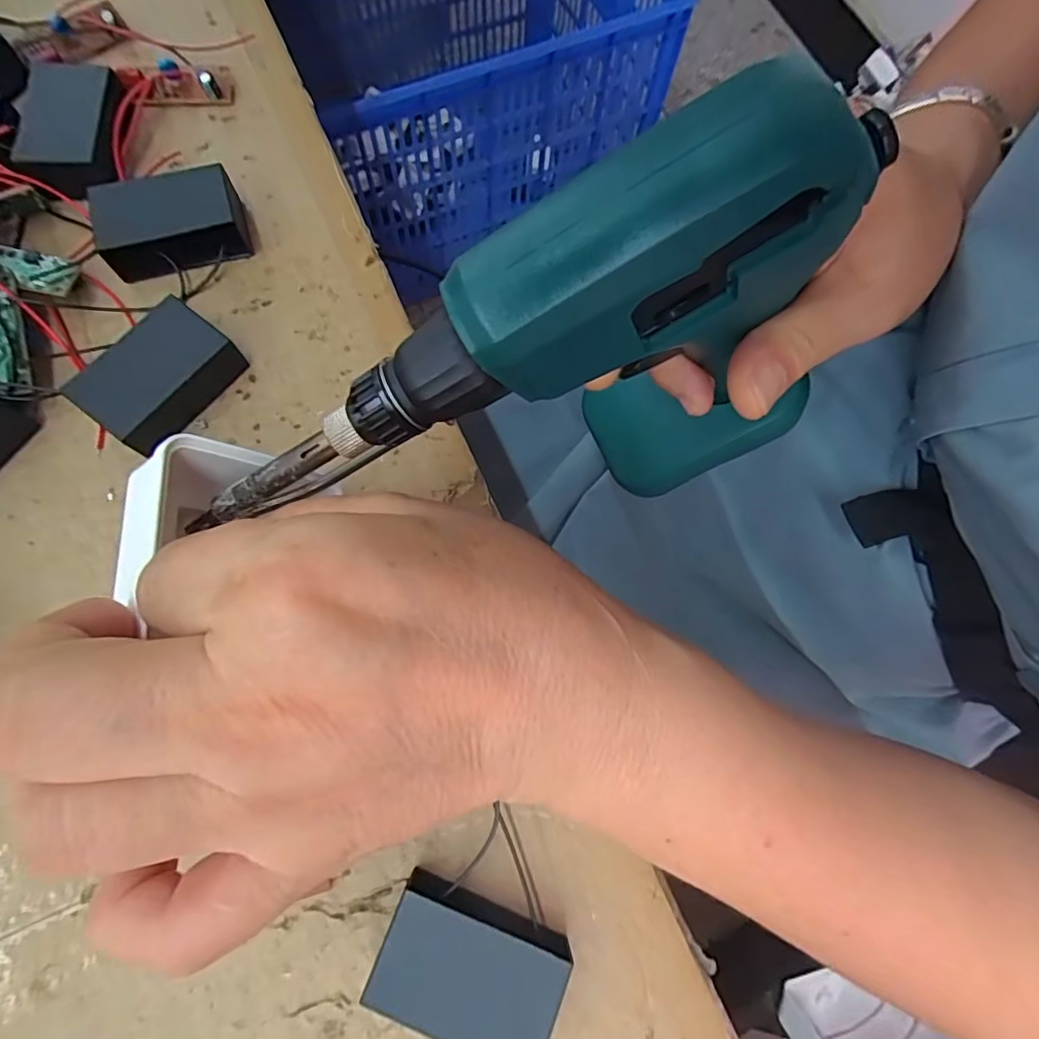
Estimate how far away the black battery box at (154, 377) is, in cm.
19.5
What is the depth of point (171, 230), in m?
0.201
